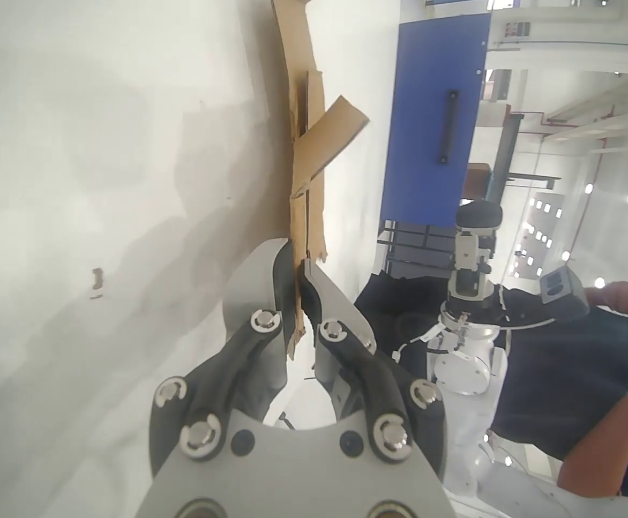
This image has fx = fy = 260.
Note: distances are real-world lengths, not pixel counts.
The point at column 544, row 494 lies at a distance from the point at column 123, row 487 of about 26in.
Given the point at column 408, row 24 and the point at column 364, row 210, the farther one from the lens is the point at column 408, row 24.
Checking the point at column 360, row 372 against the point at column 544, row 494, the one with less depth is the point at column 360, row 372.
The depth of the point at column 434, row 175 is 22in.
